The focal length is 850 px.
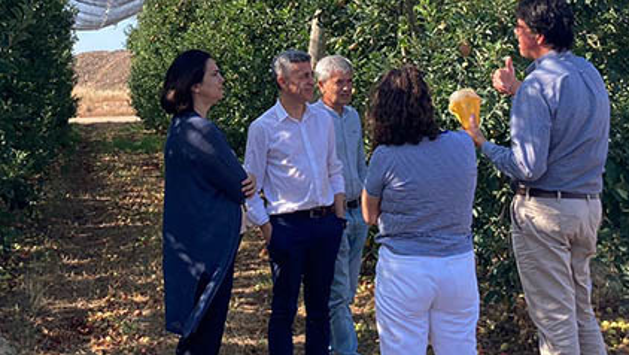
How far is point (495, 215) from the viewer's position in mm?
5358

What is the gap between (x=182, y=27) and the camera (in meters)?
16.2

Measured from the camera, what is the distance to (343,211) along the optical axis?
15.2 feet

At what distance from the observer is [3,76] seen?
8177 millimetres

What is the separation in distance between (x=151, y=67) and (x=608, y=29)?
15.2 m

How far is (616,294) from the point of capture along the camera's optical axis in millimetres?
7387

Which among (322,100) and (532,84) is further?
(322,100)

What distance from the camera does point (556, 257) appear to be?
162 inches

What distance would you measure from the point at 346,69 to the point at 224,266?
5.23ft

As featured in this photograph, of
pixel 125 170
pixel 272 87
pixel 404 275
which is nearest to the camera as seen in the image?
pixel 404 275

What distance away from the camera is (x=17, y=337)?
640 cm

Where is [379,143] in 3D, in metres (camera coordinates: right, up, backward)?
(0.29, 0.15, -3.84)

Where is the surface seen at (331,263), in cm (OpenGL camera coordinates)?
(9, -46, -463)

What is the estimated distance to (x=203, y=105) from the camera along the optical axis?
4.01 meters

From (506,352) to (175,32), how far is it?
464 inches

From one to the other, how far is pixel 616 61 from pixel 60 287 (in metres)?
5.19

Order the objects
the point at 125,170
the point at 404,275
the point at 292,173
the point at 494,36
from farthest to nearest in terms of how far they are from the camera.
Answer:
the point at 125,170 > the point at 494,36 > the point at 292,173 > the point at 404,275

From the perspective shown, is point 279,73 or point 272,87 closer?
point 279,73

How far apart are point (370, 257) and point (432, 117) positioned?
4.17 m

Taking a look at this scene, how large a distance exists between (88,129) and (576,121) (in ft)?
87.2

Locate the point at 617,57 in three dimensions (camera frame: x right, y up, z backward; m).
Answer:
(2.09, 0.83, -5.87)

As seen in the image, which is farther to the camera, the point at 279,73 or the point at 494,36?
the point at 494,36

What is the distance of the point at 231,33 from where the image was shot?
10.1 metres
